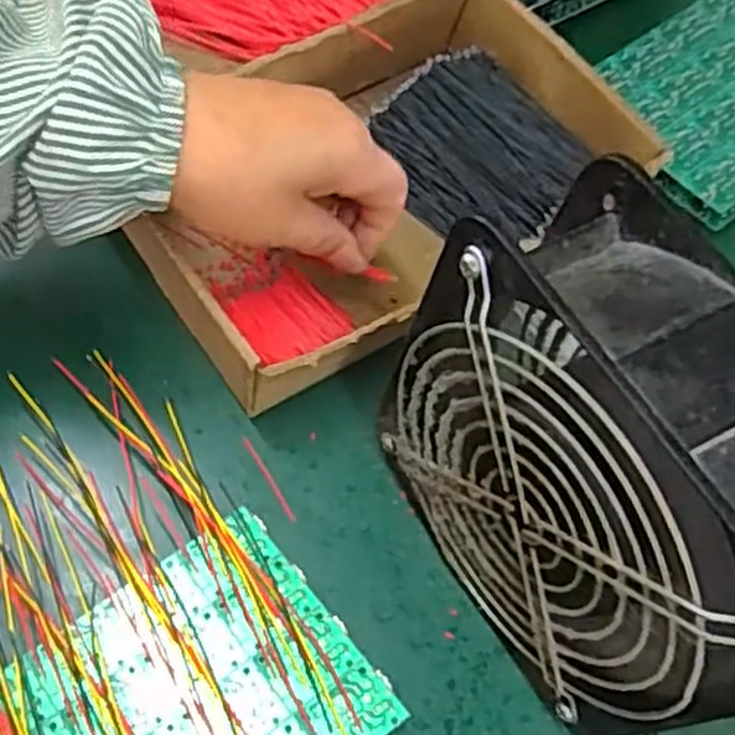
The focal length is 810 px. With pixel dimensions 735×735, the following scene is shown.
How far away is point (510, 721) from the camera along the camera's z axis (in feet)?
1.044

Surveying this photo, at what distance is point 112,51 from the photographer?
276mm

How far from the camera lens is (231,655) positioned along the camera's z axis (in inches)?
11.66

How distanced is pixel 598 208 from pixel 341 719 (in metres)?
0.194

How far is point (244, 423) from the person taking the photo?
362mm

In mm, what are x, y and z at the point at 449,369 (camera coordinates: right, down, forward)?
(23, 3, 282)

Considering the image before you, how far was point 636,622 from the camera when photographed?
0.814ft

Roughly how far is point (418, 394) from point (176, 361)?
12.7cm

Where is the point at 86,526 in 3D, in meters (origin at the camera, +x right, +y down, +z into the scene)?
(-0.119, 0.067, 0.316)

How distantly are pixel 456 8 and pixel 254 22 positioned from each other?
108 millimetres

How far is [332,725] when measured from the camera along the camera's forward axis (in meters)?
0.290

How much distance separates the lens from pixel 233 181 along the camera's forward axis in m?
0.307

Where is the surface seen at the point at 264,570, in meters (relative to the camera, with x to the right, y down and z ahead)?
(-0.044, 0.083, 0.316)

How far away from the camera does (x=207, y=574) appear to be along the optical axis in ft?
1.018

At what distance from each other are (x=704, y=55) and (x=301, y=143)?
11.27 inches

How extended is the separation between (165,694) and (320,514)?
0.101 meters

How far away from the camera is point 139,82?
0.927 feet
